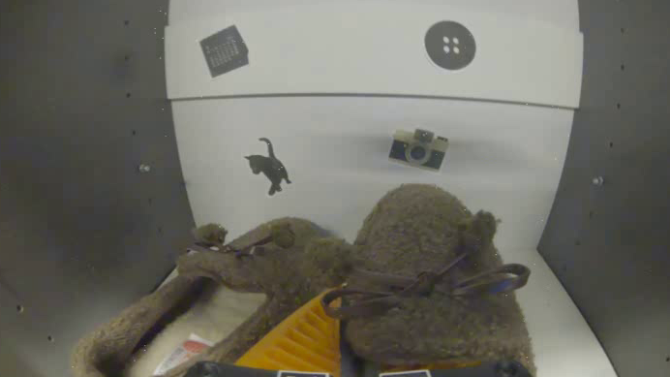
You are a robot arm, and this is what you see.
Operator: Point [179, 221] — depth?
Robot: 25.8 cm
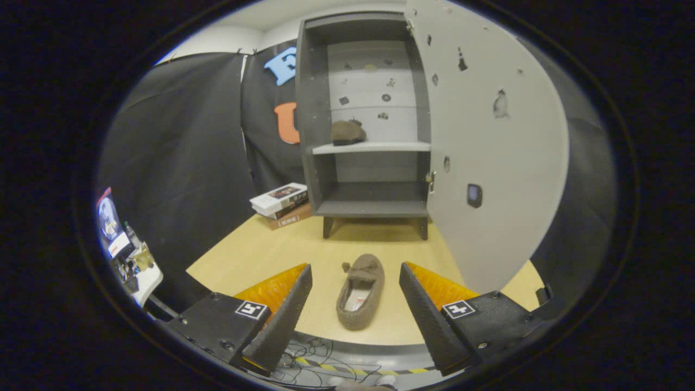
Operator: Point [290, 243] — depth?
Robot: 59.6 cm
